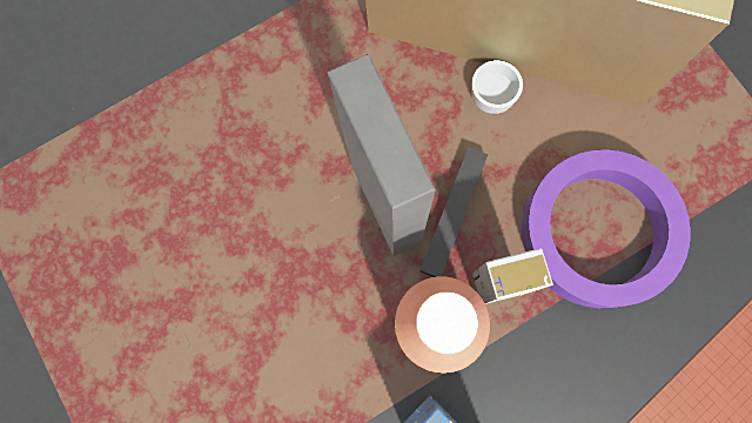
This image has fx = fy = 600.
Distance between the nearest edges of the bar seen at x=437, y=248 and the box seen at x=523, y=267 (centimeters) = 1.8
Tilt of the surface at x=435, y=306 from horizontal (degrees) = 0
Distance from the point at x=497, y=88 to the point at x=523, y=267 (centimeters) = 15.8
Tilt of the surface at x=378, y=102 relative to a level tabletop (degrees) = 0
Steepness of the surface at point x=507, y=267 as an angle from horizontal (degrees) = 0
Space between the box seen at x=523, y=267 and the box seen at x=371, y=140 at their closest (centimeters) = 3.9
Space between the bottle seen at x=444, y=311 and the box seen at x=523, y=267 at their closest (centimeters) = 0.6
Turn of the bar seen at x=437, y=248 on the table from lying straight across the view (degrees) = 68
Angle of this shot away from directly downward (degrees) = 12
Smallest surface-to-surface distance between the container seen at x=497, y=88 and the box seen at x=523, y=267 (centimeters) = 10.8
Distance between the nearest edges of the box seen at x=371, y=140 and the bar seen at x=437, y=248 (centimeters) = 0.6
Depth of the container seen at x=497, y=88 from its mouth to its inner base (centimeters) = 1.3
